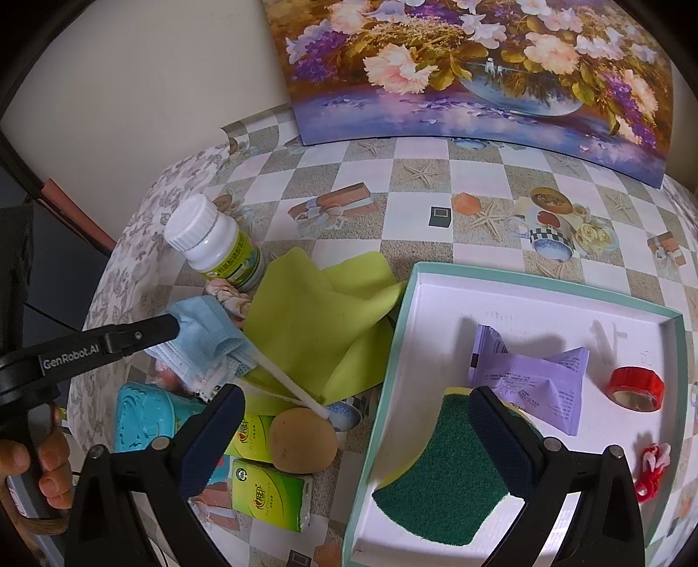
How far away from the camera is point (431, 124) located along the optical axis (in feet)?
0.896

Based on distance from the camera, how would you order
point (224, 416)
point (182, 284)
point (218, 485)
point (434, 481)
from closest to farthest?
point (224, 416), point (434, 481), point (218, 485), point (182, 284)

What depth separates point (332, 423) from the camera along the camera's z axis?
0.190 metres

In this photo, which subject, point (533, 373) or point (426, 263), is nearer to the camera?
point (533, 373)

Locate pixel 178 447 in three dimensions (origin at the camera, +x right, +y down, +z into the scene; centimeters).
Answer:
(-5.3, 4.2, 6.0)

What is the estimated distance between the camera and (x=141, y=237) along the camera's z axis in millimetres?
393

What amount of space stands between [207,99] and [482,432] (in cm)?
64.1

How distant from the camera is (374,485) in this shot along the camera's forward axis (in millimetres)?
157

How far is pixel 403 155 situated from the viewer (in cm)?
28.2

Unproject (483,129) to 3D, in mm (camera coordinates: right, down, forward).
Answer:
(164, -225, 254)

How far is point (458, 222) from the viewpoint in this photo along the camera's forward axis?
23.0cm

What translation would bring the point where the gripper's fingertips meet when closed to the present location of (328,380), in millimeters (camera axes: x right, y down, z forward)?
(-19, 16, 57)

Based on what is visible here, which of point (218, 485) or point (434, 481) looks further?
point (218, 485)

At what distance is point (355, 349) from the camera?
0.632 ft

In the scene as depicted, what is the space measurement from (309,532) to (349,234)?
0.887 ft

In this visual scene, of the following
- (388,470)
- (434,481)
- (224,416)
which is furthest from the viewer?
(388,470)

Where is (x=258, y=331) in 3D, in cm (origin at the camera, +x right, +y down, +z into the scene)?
(-6.9, 1.7, 18.5)

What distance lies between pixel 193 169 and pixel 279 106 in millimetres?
248

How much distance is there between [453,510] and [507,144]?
15.19 inches

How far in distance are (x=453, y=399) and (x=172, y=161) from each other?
2.548 ft

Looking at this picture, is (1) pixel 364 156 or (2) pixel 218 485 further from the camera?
(1) pixel 364 156

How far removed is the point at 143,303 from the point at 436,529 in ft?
1.428

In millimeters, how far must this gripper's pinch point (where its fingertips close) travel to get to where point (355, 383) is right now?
69

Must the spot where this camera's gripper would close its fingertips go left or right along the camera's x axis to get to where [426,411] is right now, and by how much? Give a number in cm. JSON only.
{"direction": "right", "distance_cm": 5.0}

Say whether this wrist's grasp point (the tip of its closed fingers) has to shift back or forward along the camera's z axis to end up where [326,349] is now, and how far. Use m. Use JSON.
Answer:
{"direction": "forward", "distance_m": 0.047}

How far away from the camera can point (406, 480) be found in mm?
135

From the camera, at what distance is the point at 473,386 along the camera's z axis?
0.155 m
